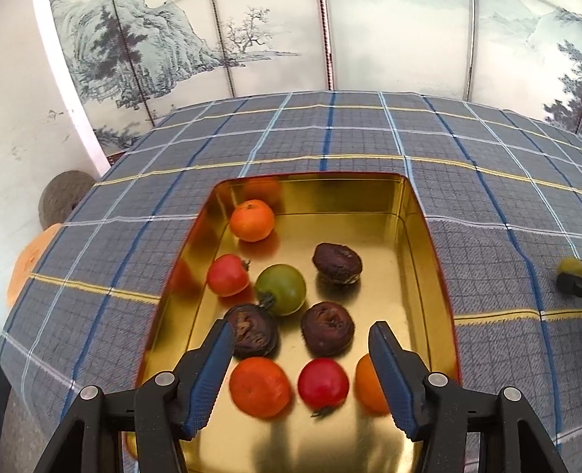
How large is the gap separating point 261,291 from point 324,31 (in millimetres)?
886

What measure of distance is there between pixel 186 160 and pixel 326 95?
338mm

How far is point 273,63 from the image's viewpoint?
888 mm

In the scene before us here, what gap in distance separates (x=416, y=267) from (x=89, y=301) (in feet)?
1.059

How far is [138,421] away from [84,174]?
1.764 m

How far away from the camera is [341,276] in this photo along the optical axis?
18.9cm

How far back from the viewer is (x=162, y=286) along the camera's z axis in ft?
0.767

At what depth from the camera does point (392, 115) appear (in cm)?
43.9

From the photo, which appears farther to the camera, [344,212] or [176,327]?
[344,212]

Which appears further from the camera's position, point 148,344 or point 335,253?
point 335,253

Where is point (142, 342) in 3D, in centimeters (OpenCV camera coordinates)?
(-12.7, 8.7, 19.4)

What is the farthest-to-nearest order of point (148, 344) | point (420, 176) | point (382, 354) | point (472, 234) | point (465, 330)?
point (420, 176) > point (472, 234) > point (465, 330) > point (148, 344) > point (382, 354)

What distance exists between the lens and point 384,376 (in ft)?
0.276

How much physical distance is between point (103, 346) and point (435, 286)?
27.6cm

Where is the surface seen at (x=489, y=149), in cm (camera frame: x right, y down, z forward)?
(31.5, -14.5, 33.7)

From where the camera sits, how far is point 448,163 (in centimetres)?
31.1

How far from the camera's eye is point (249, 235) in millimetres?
238

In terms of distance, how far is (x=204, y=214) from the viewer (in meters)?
0.221

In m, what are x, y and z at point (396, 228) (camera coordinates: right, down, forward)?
(0.098, -0.008, 0.239)

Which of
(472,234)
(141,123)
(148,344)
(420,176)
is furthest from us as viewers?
(141,123)

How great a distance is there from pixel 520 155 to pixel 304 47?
2.529 ft

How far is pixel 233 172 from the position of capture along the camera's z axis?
354mm

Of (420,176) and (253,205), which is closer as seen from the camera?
(253,205)
